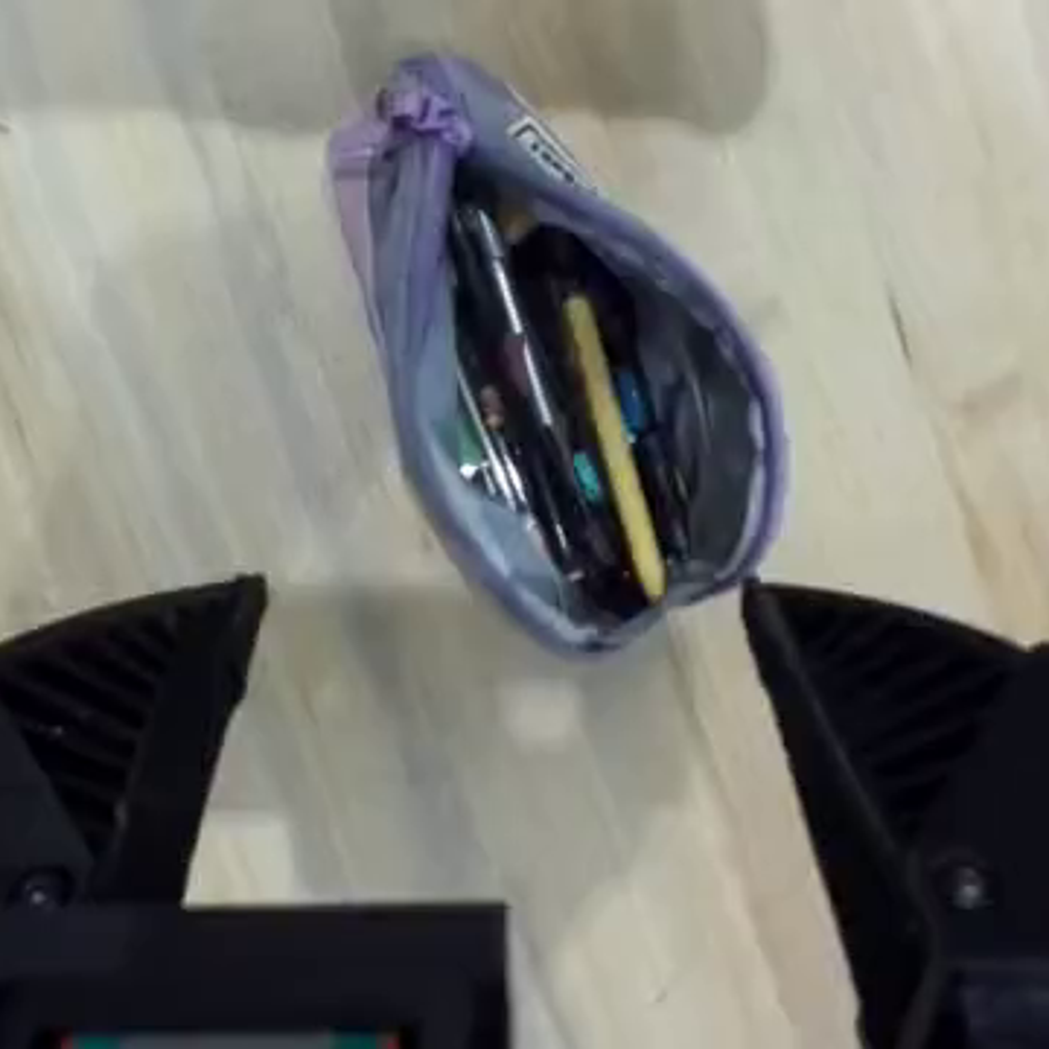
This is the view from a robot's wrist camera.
From the look of it, the yellow pen located at column 613, row 444 is 382 millimeters from the camera.
Tip to tip, the open bag located at column 555, row 368 measures about 210 millimeters.
Relative to the camera, the open bag located at column 555, row 368 sits at a depth of 384 millimeters.
For the open bag located at column 555, row 368, the width is 102 millimeters.
